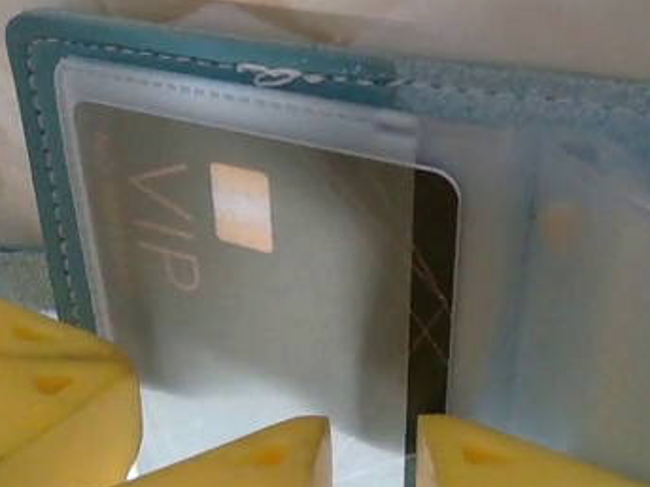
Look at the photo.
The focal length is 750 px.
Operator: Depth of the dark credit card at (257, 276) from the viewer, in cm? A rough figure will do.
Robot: 10 cm.
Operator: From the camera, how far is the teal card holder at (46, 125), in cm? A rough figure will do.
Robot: 11 cm.
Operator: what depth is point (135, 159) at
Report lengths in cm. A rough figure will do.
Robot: 10 cm.
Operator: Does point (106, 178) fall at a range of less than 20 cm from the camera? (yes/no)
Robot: Yes.
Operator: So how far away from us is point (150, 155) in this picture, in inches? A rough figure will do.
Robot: 4 in.
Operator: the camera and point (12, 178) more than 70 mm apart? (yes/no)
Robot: Yes.
